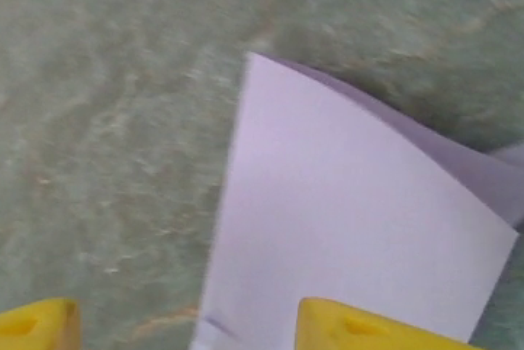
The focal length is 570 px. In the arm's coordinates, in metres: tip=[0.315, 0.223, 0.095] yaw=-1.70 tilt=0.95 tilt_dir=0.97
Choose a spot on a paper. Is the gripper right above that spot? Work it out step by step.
Paper: at (340, 204)
Where the gripper would land: (423, 239)
Offset right in the image ≈ -0.025 m
Offset up in the image ≈ 0.004 m
Image right, in the arm's axes = (cos(yaw), sin(yaw)) = (cos(-1.70), sin(-1.70)) = (-0.129, -0.992)
Image up, in the arm's axes = (-sin(yaw), cos(yaw)) = (0.992, -0.129)
Move = offset right * image right + offset up * image up = -0.025 * (-0.129, -0.992) + 0.004 * (0.992, -0.129) = (0.007, 0.024) m
Goal = tip + move = (0.315, 0.223) + (0.007, 0.024) = (0.322, 0.247) m
Length of the move = sqrt(0.007^2 + 0.024^2) = 0.025 m
Lined up (within 0.02 m)? 0.025 >= 0.02, so no
